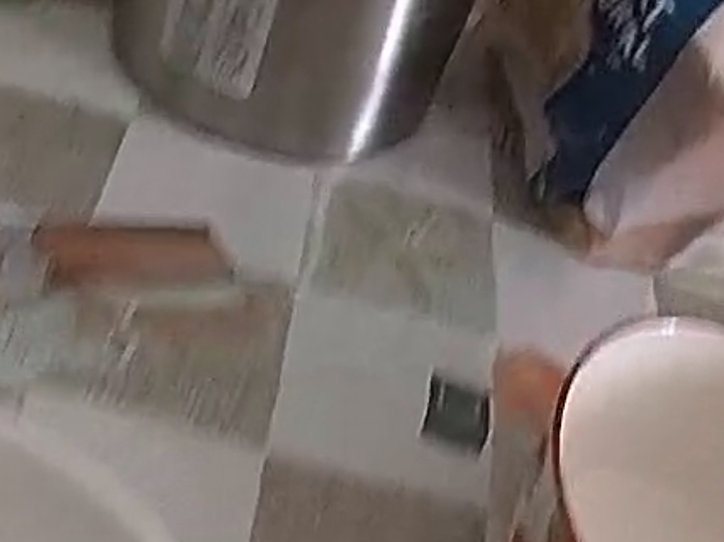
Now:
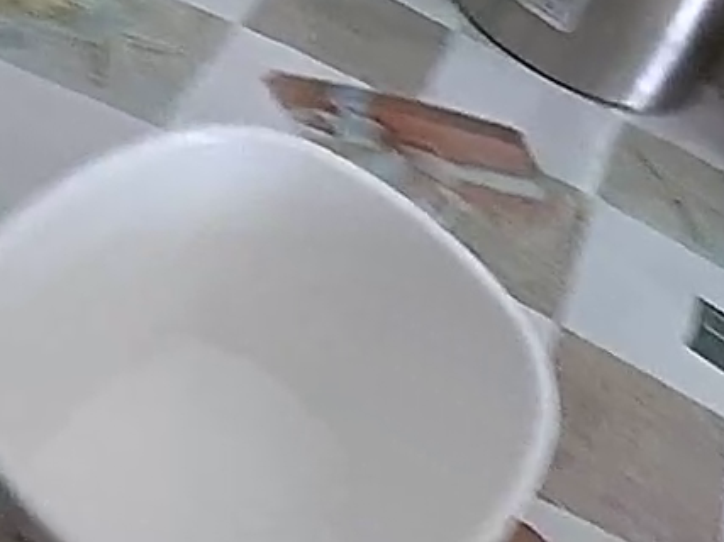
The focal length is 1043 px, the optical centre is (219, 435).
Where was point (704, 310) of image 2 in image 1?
[438, 388]
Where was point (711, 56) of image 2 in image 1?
[427, 77]
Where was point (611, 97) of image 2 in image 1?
[318, 151]
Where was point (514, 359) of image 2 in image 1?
out of view
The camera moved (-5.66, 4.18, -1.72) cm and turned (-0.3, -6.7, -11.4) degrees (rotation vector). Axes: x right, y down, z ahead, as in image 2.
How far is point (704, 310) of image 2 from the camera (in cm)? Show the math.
In image 1: (438, 388)
Lens distortion: too large to triangulate
Depth by eye ~ 31.8 cm
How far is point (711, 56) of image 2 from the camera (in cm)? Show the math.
In image 1: (427, 77)
Lens distortion: too large to triangulate
Depth by eye ~ 35.9 cm
